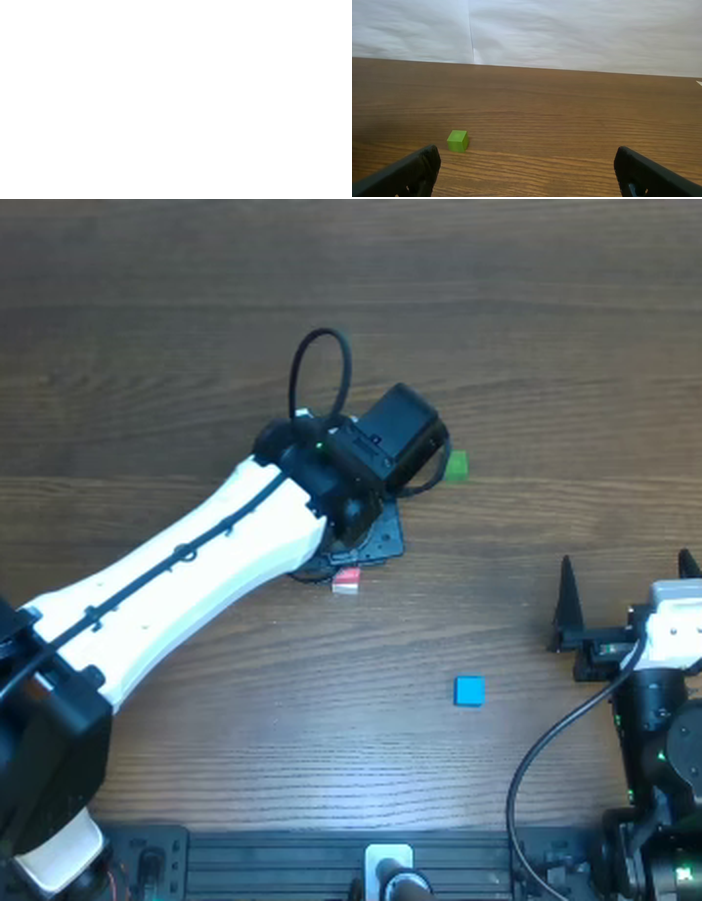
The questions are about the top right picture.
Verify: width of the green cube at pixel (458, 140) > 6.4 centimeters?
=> No.
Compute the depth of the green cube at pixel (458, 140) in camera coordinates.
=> 30.2 centimeters from the camera.
